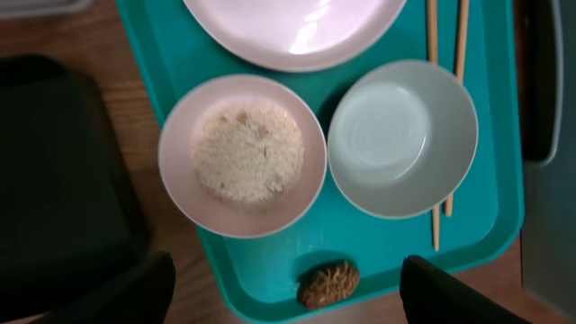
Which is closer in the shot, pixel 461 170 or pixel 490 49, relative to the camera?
pixel 461 170

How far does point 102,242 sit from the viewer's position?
0.261 metres

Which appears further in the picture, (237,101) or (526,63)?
(526,63)

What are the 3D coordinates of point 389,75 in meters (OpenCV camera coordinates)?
(0.077, -0.067, 0.224)

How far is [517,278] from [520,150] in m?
0.147

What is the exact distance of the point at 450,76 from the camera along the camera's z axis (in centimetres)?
21.2

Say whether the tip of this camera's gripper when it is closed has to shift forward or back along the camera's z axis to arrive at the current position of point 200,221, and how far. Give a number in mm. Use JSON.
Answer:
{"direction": "forward", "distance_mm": 124}

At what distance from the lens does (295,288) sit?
0.958 ft

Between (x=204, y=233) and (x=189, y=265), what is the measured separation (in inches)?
1.92

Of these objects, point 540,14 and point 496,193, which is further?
point 496,193

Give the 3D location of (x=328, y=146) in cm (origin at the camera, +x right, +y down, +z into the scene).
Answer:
(2.9, -1.2, 21.6)

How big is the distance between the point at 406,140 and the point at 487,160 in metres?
0.091

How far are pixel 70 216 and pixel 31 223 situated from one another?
0.033 metres

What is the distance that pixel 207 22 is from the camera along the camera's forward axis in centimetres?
22.0

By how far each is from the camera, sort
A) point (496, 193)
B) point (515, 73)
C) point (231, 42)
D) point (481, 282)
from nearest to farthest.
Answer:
1. point (231, 42)
2. point (515, 73)
3. point (496, 193)
4. point (481, 282)

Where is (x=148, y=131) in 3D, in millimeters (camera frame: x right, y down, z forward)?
(-120, -26, 248)

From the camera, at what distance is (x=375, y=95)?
0.249 metres

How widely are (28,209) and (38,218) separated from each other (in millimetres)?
11

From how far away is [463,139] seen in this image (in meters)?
0.233

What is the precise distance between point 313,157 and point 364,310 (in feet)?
0.626

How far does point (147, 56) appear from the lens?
0.749 ft

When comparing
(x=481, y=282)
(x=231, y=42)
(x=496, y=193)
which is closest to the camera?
(x=231, y=42)

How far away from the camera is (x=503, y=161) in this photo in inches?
10.92

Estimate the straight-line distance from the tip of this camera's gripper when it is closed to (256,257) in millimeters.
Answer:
196

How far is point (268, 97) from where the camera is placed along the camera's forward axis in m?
0.235

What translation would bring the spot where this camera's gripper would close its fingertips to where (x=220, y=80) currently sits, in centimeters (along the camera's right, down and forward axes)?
(-4.5, -8.9, 10.1)

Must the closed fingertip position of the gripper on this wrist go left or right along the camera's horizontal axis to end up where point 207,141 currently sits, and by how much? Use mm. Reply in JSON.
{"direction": "left", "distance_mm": 67}
